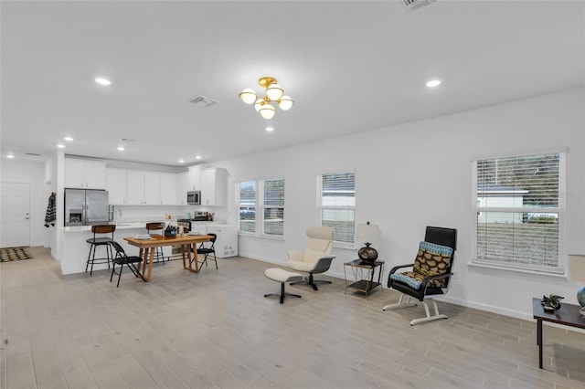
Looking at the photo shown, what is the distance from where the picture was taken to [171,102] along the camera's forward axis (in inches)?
143

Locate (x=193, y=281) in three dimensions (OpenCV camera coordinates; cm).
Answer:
(-181, 159, 515)

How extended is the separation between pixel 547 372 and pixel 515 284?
137 cm

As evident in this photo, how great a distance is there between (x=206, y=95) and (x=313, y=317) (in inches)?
120

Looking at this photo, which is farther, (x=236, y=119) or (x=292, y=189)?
(x=292, y=189)

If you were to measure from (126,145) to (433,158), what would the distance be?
20.1 feet

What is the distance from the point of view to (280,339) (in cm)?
301

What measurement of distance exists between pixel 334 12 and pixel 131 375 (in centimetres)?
322

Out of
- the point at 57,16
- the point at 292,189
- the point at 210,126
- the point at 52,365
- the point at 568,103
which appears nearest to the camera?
the point at 57,16

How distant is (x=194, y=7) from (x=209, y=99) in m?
1.68

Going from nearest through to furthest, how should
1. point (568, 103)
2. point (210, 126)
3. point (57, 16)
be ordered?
1. point (57, 16)
2. point (568, 103)
3. point (210, 126)

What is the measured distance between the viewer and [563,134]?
3307mm

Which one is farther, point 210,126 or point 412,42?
point 210,126

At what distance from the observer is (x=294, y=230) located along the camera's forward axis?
6.27 meters

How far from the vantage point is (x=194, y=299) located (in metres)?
4.23

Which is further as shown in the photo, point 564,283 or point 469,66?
point 564,283

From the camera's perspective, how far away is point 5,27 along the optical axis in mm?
2074

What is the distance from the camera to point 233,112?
13.3 ft

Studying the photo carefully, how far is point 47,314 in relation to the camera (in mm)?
3602

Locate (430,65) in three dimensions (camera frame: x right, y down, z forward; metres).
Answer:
(1.31, -1.22, 2.67)

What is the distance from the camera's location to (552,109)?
3363mm

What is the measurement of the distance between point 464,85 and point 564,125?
4.41ft

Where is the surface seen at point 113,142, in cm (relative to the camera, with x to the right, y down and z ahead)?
(-377, -109, 597)
